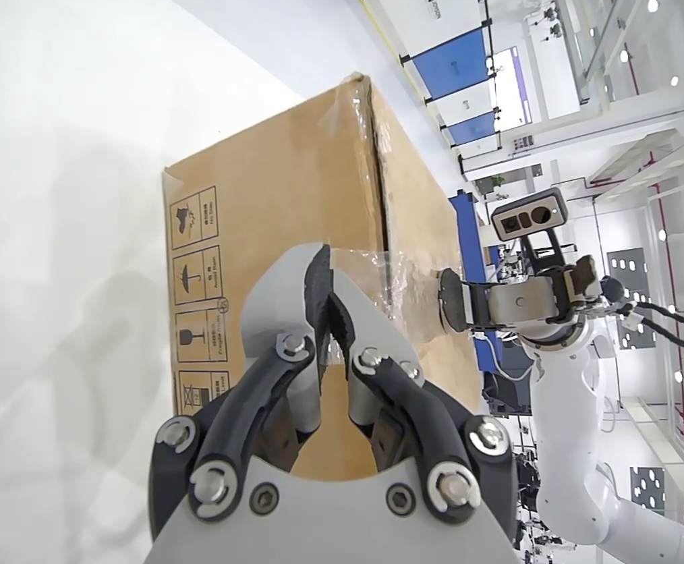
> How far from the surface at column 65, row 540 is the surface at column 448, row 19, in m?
4.84
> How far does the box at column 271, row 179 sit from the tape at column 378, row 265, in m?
0.09
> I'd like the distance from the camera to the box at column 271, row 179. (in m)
0.18
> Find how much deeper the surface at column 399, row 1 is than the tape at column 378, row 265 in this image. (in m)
3.06
